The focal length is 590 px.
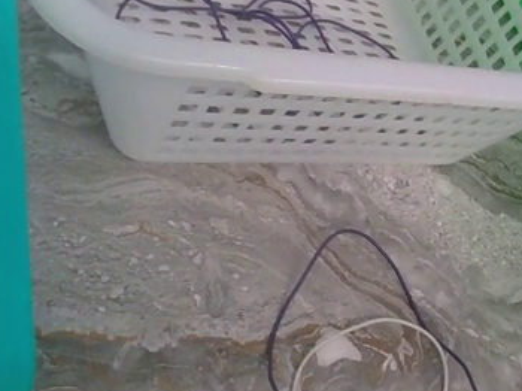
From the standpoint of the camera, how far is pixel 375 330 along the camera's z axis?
0.867ft

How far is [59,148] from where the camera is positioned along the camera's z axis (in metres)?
0.267

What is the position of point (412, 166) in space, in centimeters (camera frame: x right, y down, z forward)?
(8.6, -1.6, 33.0)

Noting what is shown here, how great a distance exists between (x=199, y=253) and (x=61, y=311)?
0.062 metres

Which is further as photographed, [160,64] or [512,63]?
[512,63]

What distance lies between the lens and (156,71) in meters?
0.172

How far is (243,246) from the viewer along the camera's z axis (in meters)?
0.268

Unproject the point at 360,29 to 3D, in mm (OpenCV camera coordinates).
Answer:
(62, -102, 372)

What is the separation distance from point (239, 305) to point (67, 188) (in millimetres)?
89

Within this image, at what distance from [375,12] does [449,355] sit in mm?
228

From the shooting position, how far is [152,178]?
0.274 metres

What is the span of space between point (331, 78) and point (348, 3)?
0.701 feet

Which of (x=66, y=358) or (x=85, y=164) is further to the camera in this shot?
(x=85, y=164)

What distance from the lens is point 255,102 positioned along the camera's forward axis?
218mm

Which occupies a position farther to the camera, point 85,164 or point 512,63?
point 512,63

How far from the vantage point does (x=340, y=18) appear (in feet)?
1.219

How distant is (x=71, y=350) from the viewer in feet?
0.721
